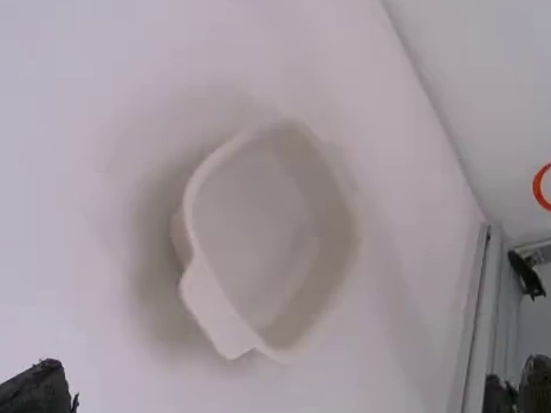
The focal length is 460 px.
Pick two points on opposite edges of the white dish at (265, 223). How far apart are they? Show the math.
Real size: about 14.4 cm
Opposite edges: (215, 151), (309, 333)
Size in the image = sqrt((309 - 215)^2 + (333 - 151)^2) = 205 px
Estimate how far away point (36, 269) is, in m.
0.227
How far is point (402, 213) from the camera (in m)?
0.620
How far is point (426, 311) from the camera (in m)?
0.582
